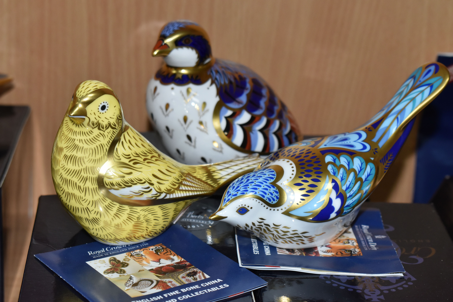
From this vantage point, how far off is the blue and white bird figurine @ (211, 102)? ~41.9 centimeters.
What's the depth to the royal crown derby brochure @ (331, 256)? ~37.0 centimeters.
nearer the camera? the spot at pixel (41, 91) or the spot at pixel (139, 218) The spot at pixel (139, 218).
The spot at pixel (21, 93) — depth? ~51.9 centimeters.
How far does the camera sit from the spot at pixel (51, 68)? ~51.1 centimeters.
